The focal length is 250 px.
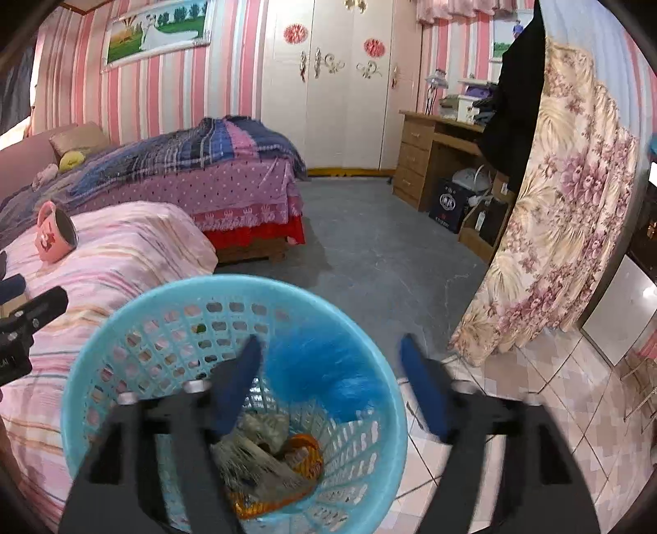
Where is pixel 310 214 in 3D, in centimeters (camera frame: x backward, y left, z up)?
(-158.4, 12.1, 34.9)

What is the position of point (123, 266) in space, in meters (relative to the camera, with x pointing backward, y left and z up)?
(-0.249, 0.267, 0.004)

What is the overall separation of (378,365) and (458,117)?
2.098 meters

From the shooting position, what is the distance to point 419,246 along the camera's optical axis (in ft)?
4.455

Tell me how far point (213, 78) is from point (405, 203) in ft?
7.682

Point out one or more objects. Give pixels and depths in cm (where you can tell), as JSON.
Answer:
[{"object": "floral curtain", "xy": [554, 230]}, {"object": "blue plastic bag", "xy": [325, 377]}, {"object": "orange wrapper", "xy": [299, 455], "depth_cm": 24.7}]

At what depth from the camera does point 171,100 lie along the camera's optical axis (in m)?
1.838

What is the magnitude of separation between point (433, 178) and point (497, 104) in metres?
0.839

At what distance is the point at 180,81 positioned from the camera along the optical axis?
175.1cm

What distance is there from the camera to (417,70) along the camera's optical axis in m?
1.922

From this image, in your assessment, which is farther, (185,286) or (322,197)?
(322,197)

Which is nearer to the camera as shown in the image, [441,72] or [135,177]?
[135,177]

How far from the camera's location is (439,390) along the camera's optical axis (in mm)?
73

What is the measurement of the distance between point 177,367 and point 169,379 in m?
0.018

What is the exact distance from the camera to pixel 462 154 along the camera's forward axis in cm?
157.4

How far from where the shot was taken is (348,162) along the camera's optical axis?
2354 millimetres

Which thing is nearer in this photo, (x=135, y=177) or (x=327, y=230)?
(x=135, y=177)

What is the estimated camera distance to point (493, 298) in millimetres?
550
